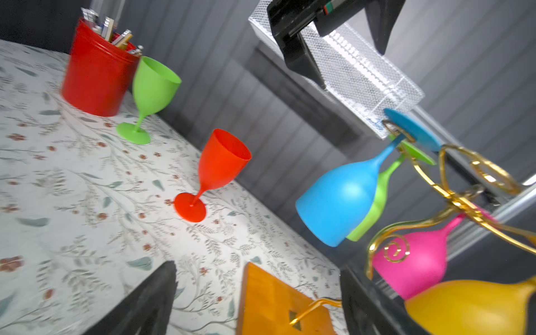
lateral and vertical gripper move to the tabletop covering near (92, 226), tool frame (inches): 9.0 to the left; 4.1 down
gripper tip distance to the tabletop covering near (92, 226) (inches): 11.3
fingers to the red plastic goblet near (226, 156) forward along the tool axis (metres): 0.225
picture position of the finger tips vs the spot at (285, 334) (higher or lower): higher
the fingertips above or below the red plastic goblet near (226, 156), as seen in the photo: below
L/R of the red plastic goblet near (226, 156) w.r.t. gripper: left
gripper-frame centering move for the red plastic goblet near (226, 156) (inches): 2.0 to the left; 1.8 down
